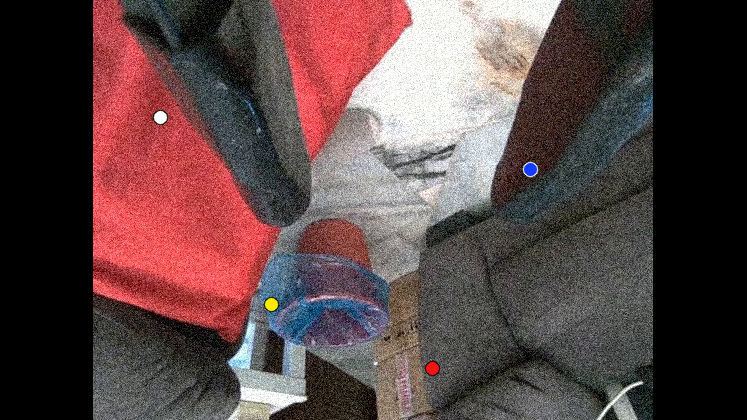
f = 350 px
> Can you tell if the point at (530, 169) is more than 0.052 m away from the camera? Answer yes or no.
Yes.
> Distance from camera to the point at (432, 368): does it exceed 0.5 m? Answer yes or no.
Yes.
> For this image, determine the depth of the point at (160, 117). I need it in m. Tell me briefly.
Depth: 0.336 m.
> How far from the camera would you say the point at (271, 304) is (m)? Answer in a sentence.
The point at (271, 304) sits about 0.822 m away.
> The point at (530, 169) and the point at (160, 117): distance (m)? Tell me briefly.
Roughly 0.368 m.
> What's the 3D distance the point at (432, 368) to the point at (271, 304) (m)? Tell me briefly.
Looks like 0.399 m.
